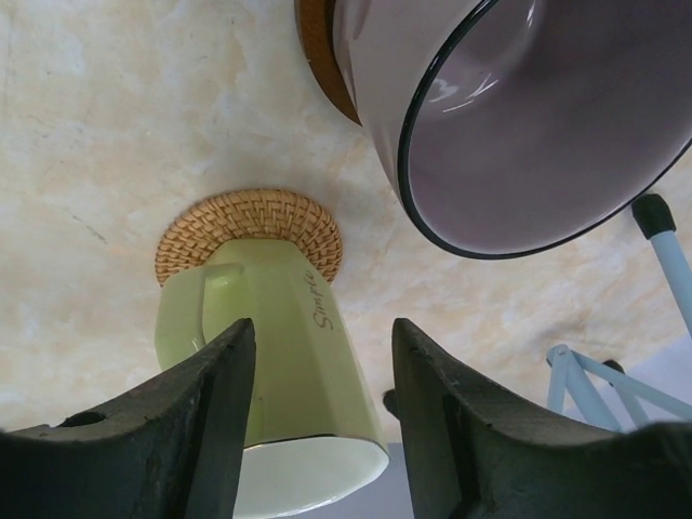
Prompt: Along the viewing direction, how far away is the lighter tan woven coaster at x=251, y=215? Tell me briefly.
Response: Along the camera's viewing axis, the lighter tan woven coaster at x=251, y=215 is 23.0 cm out.

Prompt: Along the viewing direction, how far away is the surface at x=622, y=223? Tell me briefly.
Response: Along the camera's viewing axis, the surface at x=622, y=223 is 32.1 cm out.

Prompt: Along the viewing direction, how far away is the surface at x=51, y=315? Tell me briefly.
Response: Along the camera's viewing axis, the surface at x=51, y=315 is 24.9 cm out.

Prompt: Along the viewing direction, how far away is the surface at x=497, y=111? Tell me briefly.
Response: Along the camera's viewing axis, the surface at x=497, y=111 is 18.5 cm out.

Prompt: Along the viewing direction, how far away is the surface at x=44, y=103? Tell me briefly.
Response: Along the camera's viewing axis, the surface at x=44, y=103 is 17.2 cm out.

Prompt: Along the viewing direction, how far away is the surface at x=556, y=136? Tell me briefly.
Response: Along the camera's viewing axis, the surface at x=556, y=136 is 16.1 cm out.

